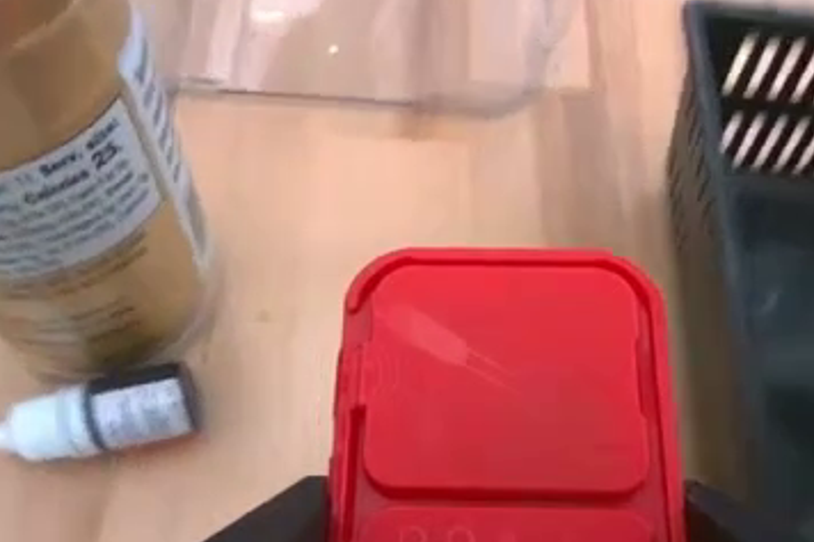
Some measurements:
Of the tiny dropper bottle and the red-lidded jar, the object with the larger distance to the gripper's fingertips is the tiny dropper bottle.
For the gold label to get to the red-lidded jar, it must be dragged across the image to the right.
For the tiny dropper bottle versus the gold label in the camera frame, the vertical direction is down.
the depth move for the gold label to reach the tiny dropper bottle, relative to the camera, is farther
